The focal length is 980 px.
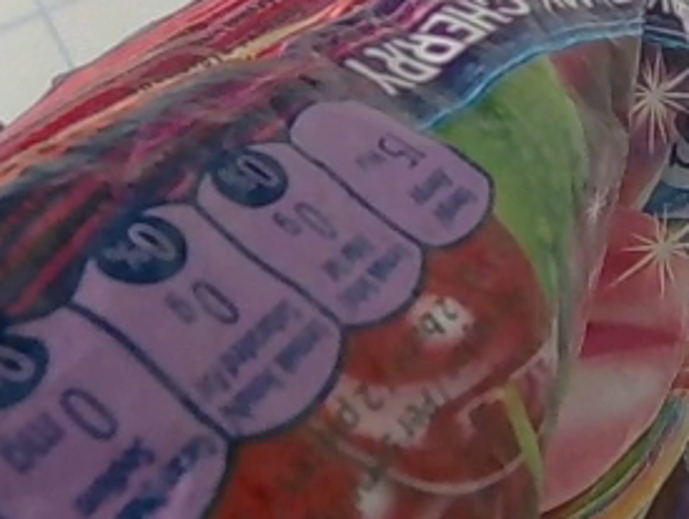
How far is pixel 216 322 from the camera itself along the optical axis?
0.07m

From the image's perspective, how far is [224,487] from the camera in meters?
0.06

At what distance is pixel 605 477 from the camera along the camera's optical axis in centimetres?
10.7

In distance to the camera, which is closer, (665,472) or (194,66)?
(194,66)

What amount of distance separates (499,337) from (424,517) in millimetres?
17

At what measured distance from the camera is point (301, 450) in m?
0.07

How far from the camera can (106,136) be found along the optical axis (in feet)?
0.27

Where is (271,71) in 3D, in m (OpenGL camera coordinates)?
(-0.006, 0.017, -0.091)

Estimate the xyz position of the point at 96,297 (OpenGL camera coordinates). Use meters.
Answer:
(-0.017, -0.003, -0.068)

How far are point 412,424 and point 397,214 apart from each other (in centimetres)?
1.8

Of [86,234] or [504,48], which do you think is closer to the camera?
[86,234]

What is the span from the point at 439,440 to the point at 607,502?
44 mm

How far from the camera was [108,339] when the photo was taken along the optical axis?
0.219 feet

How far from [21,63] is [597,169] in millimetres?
490

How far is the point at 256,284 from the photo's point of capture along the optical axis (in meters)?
0.07

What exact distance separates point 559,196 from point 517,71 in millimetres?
15

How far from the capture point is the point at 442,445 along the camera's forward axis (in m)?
0.07

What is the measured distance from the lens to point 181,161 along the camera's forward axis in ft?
0.26

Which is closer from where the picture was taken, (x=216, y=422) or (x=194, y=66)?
(x=216, y=422)

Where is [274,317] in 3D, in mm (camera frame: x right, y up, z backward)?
(-5, -4, -71)

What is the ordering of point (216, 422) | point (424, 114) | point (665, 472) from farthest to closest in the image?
point (665, 472), point (424, 114), point (216, 422)

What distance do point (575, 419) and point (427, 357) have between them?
0.04m

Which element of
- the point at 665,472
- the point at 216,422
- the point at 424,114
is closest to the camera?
the point at 216,422
